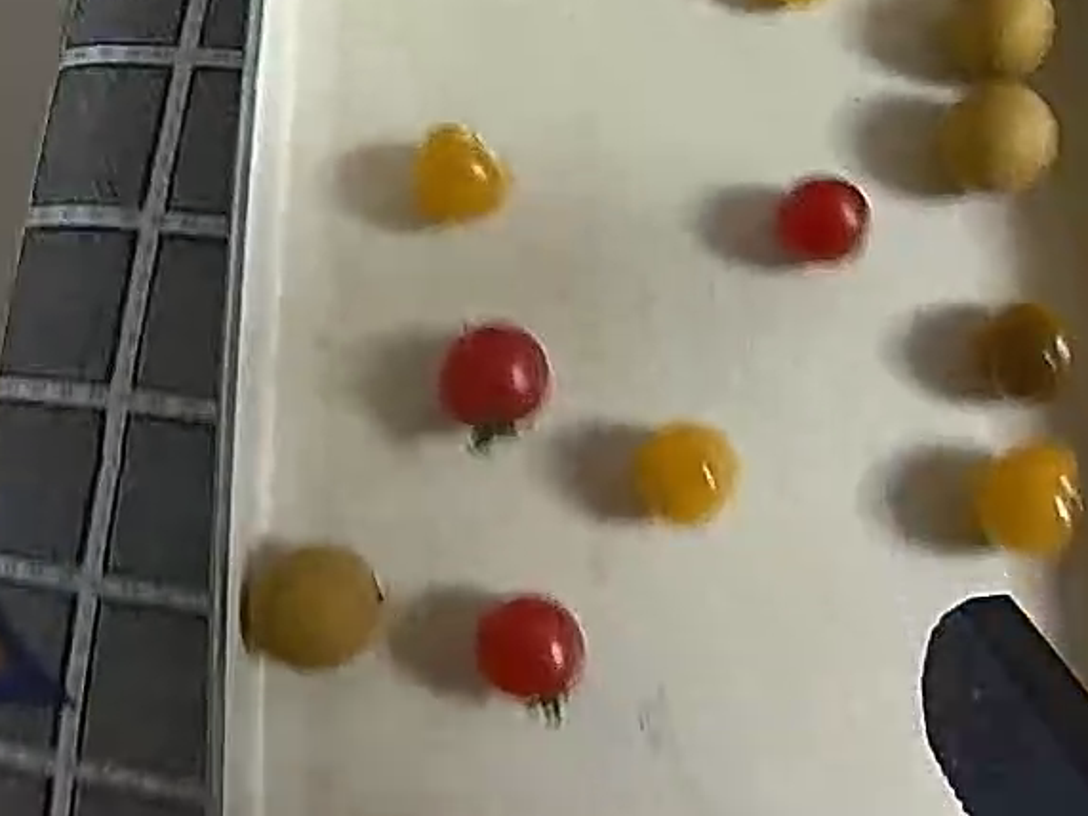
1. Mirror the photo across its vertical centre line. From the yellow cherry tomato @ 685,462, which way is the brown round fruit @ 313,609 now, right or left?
right
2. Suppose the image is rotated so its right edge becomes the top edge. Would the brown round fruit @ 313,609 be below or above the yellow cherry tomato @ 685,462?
below
